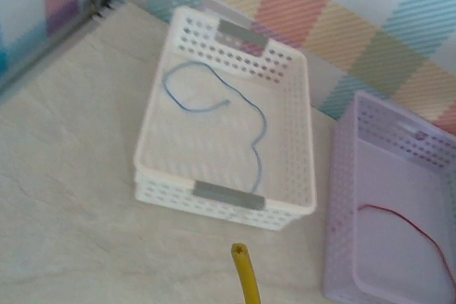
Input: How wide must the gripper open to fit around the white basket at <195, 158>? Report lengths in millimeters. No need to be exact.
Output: Around 211mm.
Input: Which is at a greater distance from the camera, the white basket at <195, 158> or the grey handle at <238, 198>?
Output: The white basket.
